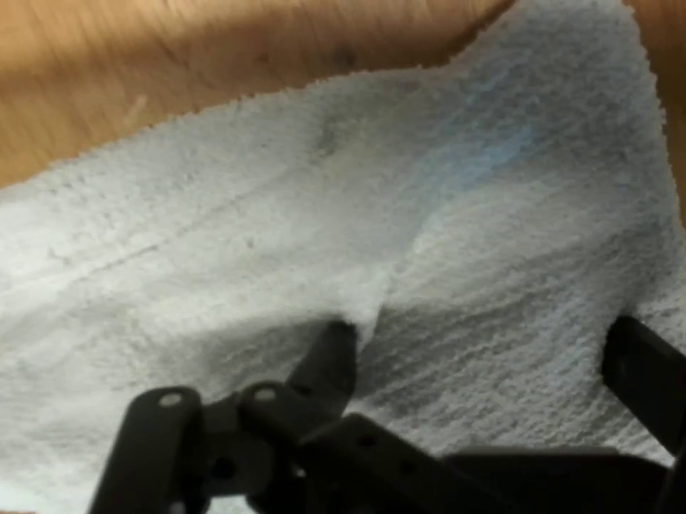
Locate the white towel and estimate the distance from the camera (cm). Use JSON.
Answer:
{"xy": [275, 242], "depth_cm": 14.3}

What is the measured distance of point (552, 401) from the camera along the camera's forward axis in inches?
5.95

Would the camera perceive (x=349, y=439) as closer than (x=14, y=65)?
Yes

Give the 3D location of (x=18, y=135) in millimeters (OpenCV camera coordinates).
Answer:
(-82, -31, 139)

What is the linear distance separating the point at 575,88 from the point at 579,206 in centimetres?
3.1

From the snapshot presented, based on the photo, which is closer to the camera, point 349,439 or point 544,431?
point 349,439

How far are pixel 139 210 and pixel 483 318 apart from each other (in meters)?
0.097

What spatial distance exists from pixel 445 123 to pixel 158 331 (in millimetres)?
97

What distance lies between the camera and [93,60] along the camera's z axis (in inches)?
5.23

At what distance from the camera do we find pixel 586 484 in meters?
0.081

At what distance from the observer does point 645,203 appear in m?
0.141

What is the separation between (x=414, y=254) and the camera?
0.145 metres

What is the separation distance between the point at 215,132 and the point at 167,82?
1.6cm

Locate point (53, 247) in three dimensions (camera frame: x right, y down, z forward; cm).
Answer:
(-7.5, -0.3, 14.3)

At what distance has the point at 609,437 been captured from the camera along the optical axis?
15.5 centimetres

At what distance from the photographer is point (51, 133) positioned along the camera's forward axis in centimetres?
13.9

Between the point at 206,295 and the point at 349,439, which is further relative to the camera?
the point at 206,295

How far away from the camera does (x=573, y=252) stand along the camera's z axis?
0.141 metres
